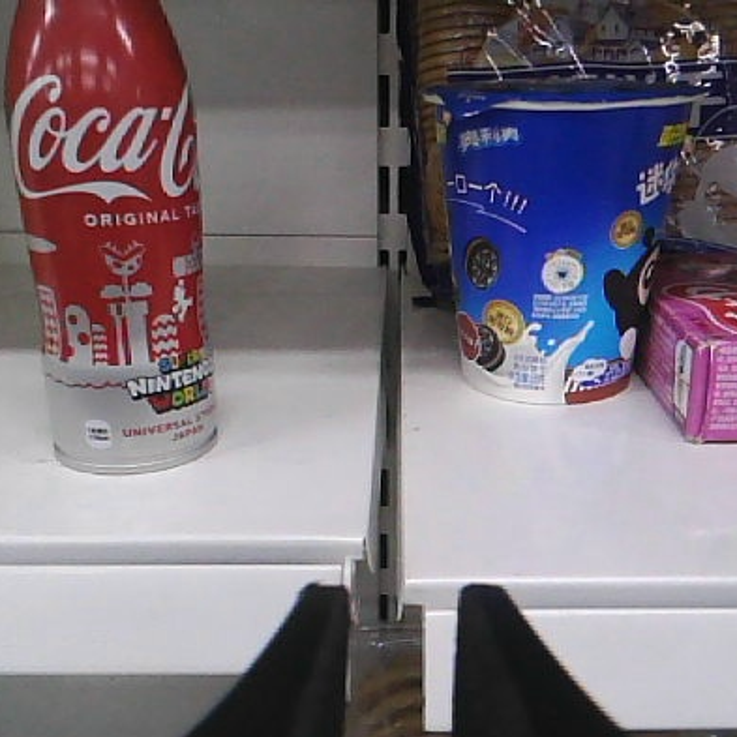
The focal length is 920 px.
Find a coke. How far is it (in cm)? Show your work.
Pixel: (100, 111)
Edges: (29, 242), (201, 222)
Apparent size = sqrt((201 - 29)^2 + (242 - 222)^2) = 173 px
Actual size ≈ 4.9 cm
Depth = focal length * actual size / apparent size = 920 * 4.9 / 173 = 26.1 cm
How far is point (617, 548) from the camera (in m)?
0.243
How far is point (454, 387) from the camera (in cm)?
36.3
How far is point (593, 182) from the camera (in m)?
0.304
